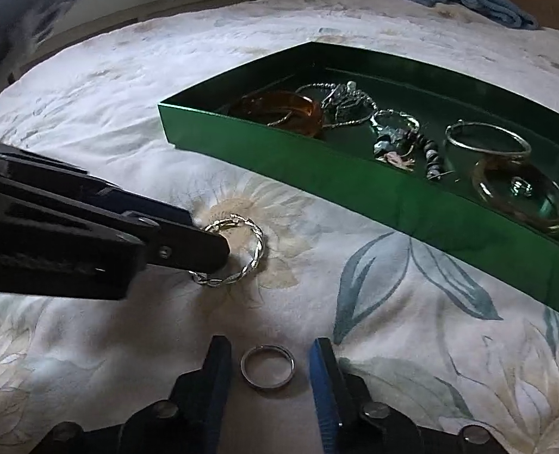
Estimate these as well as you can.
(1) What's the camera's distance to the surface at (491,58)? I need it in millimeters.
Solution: 485 millimeters
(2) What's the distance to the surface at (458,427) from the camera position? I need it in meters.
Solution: 0.090 meters
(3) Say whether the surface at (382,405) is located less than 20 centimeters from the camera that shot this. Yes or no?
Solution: Yes
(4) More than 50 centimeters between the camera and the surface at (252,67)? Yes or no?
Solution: No
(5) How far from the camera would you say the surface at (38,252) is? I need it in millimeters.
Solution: 64 millimeters
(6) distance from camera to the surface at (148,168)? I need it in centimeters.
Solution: 22.1 centimeters
